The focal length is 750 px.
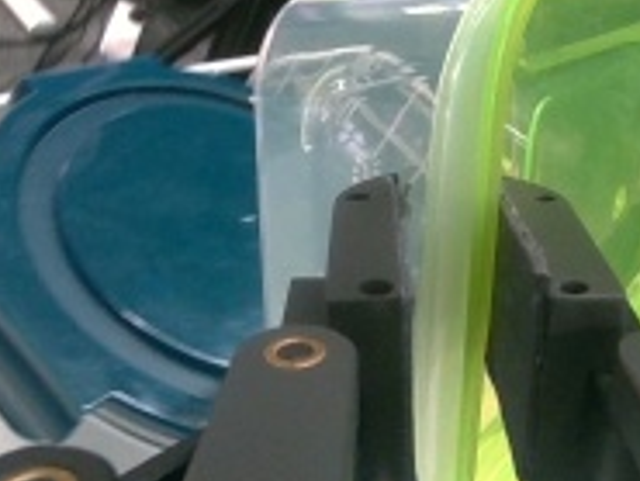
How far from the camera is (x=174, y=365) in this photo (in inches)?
7.80

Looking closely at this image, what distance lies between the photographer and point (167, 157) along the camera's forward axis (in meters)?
0.249

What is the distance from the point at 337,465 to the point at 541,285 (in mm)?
35

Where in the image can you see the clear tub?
(354, 105)

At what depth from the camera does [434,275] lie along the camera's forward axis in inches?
4.02

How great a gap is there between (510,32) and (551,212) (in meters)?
0.024

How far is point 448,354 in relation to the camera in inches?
4.08

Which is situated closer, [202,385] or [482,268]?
[482,268]

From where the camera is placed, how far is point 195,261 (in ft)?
0.737

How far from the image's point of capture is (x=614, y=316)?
3.12 inches

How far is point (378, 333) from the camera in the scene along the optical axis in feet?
0.275

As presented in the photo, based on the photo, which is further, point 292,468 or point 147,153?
point 147,153

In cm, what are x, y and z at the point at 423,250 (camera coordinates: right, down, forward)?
(1.5, 0.1, 10.4)

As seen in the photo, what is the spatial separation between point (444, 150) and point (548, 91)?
8.8 cm

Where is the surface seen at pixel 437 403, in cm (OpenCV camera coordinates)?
(1.7, 2.3, 10.7)

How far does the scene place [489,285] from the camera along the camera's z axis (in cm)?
10.2

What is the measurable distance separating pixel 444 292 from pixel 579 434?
0.027 metres

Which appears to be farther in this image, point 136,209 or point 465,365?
point 136,209

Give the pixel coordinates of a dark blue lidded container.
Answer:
(102, 250)
